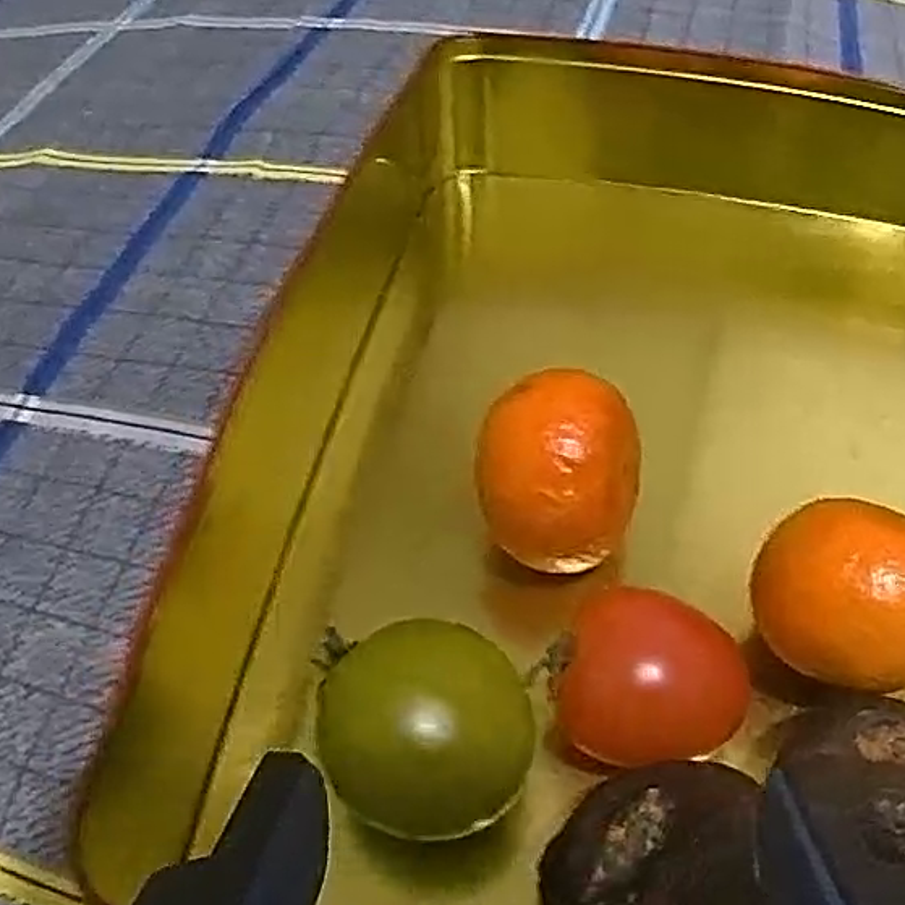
Input: Seen in the photo, is the green fruit at pixel (420, 709) positioned left or right of the red tomato at pixel (654, 680)?
Output: left
Input: With the gripper camera view in mind, would the green fruit at pixel (420, 709) be narrower than 2 cm? True or false?
Output: false
Input: With an aperture of 2 cm, is the gripper too narrow for the red tomato at pixel (654, 680)? True or false?
Output: true
